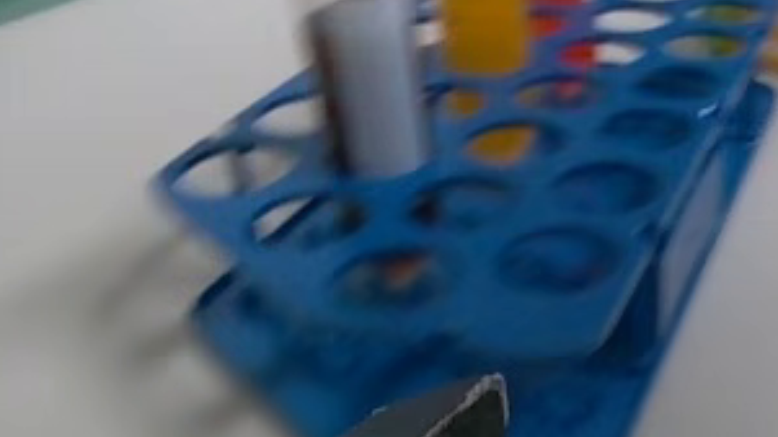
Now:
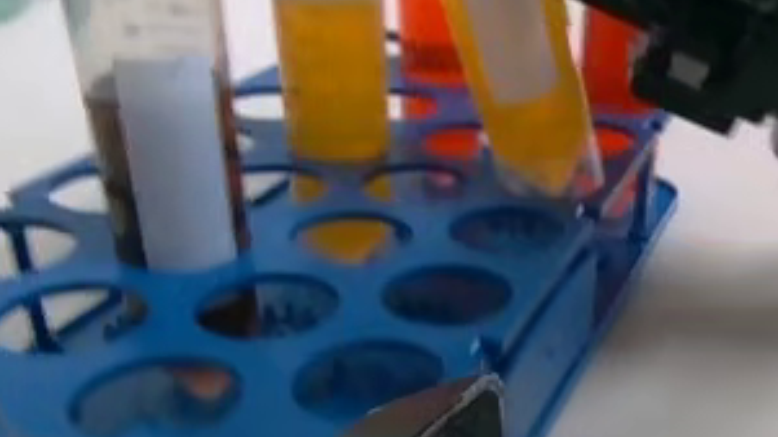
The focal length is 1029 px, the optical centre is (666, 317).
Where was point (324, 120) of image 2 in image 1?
[474, 41]
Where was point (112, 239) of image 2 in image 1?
[322, 154]
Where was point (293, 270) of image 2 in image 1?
[471, 172]
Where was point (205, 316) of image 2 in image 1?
[411, 214]
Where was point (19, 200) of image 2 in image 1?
[237, 127]
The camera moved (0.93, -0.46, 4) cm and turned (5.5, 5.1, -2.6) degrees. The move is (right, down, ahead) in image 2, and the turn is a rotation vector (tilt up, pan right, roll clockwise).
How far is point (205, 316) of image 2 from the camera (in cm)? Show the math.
In image 1: (411, 214)
Lens distortion: small
Corrected for the turn = (411, 214) rotated by (-5.5, -5.1, 2.6) degrees = (316, 298)
Shift in x = 316 - 205 = 111 px
Pixels from centre = 316 - 666 = -350 px
Depth = (focal length * move right - pixels from centre * move ahead) / shift = (1029 * 0.93 - (-350) * 4) / 111 = (956.97 - (-1400)) / 111 = 2356.97 / 111 = 21.2 cm
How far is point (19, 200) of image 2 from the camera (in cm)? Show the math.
In image 1: (237, 127)
Lens distortion: too large to triangulate
Depth ≈ 24.3 cm
